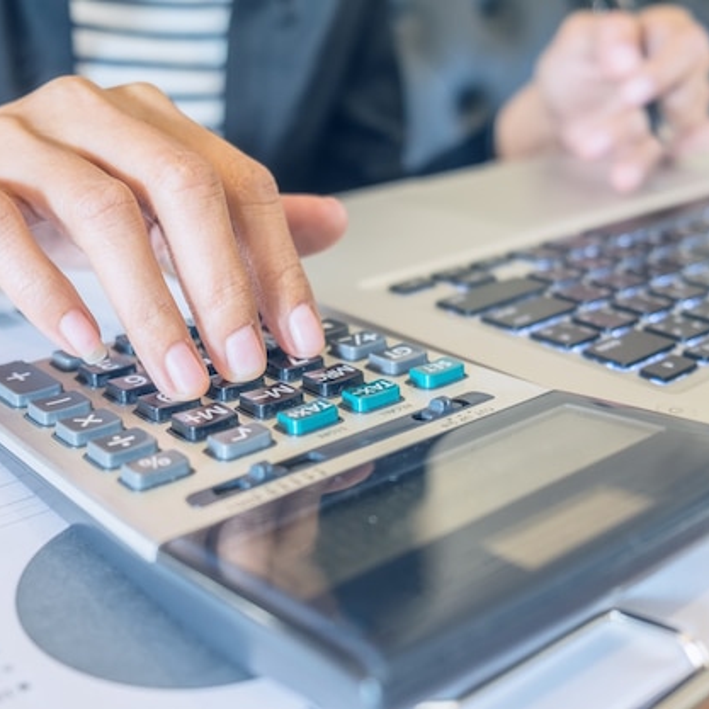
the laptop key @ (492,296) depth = 537 mm
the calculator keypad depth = 410 mm
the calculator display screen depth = 363 mm
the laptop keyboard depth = 549 mm
